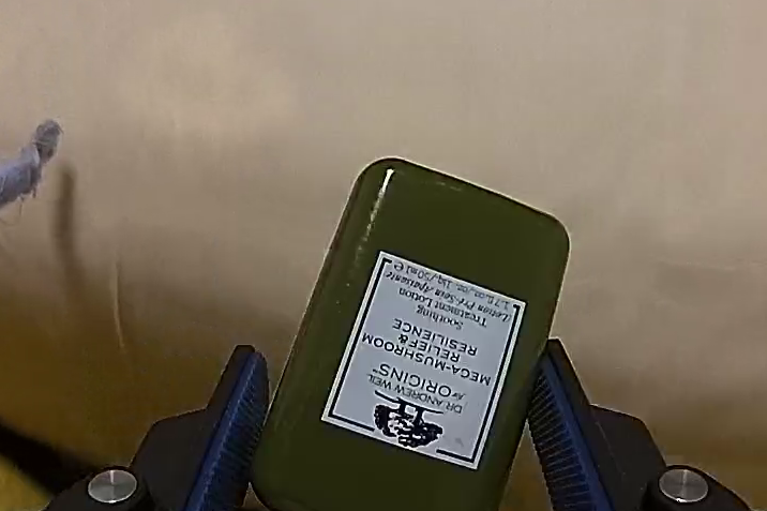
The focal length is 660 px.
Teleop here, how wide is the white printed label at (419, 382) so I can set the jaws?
~26mm
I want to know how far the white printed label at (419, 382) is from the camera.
~100mm
